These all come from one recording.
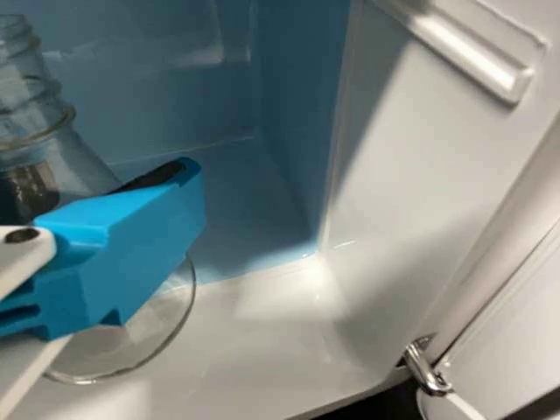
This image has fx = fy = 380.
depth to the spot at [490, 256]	101 mm
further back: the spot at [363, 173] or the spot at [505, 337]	The spot at [363, 173]
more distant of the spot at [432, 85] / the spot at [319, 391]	The spot at [319, 391]
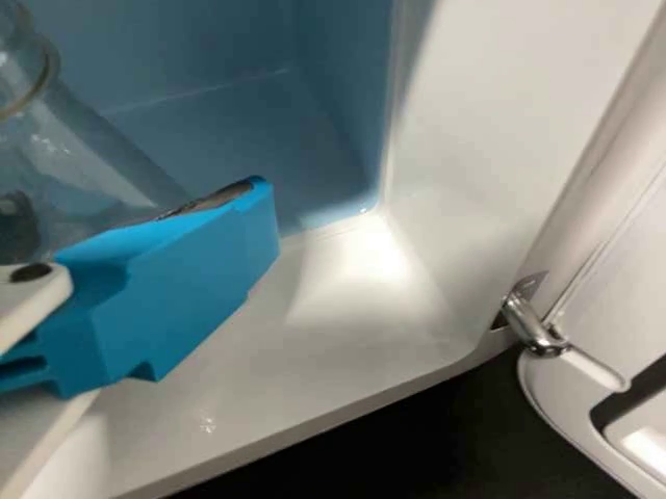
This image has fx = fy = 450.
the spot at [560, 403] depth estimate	126 mm
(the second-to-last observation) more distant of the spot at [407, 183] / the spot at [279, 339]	The spot at [279, 339]
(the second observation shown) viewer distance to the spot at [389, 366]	144 mm
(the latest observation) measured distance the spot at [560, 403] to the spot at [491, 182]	65 mm
